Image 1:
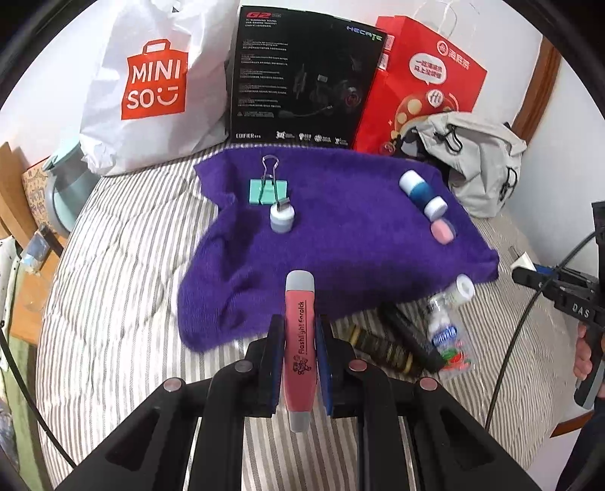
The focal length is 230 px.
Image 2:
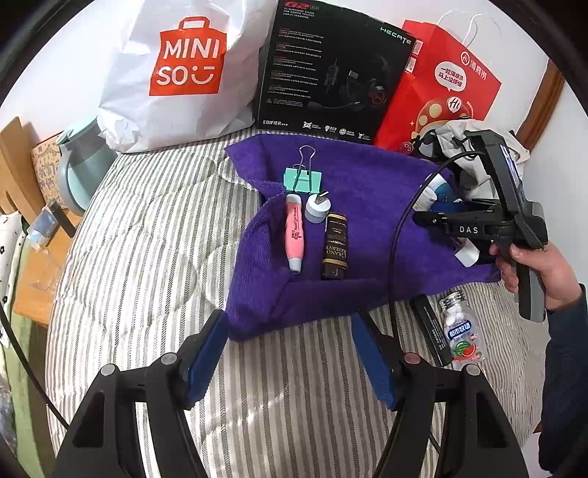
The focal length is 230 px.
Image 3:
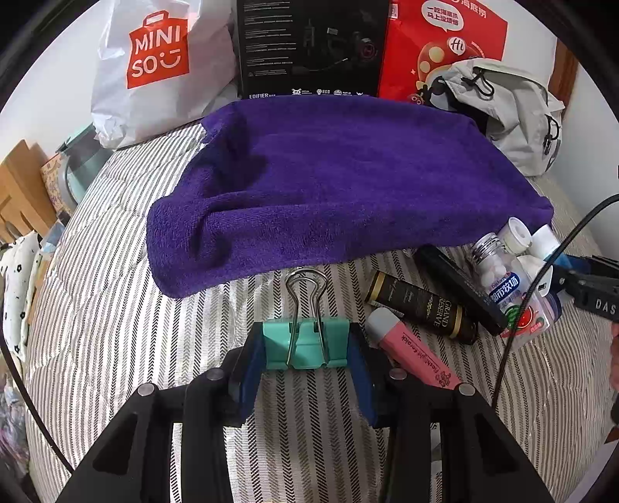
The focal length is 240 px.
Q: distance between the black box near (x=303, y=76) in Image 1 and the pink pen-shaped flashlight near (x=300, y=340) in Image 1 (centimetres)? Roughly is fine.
Approx. 34 cm
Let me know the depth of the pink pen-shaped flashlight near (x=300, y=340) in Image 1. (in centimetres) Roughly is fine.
Approx. 11 cm
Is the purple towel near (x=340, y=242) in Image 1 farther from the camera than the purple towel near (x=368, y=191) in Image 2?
No
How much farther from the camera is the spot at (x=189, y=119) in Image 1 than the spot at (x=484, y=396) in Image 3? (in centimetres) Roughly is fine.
14 cm
